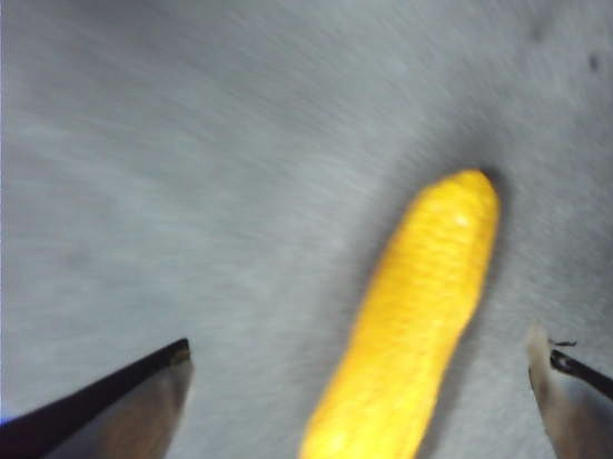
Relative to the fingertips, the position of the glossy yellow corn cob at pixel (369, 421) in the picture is lower.
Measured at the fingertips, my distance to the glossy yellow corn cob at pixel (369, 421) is 54 millimeters.
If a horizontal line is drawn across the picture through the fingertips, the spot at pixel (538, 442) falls below it.
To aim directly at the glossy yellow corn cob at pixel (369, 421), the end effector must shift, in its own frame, down.
